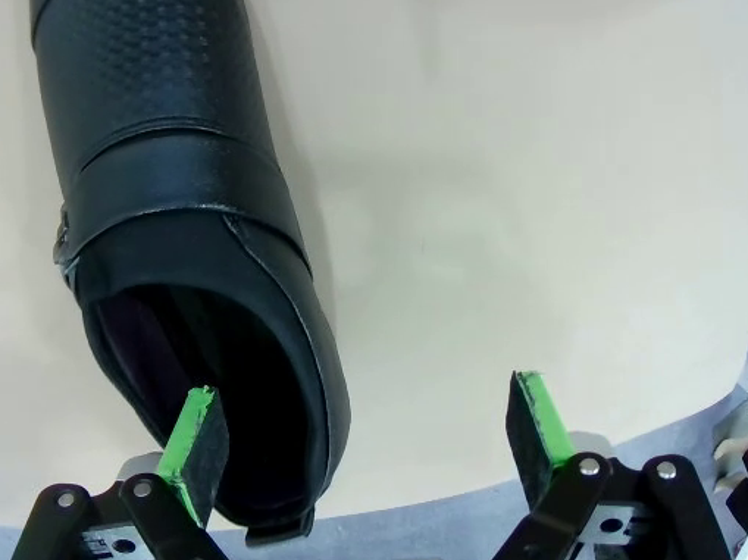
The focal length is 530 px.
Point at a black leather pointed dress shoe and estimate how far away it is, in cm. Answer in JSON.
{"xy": [181, 256], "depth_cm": 12.6}
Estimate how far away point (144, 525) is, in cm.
8.4
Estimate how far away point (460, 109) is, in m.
0.215
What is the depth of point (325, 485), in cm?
17.1
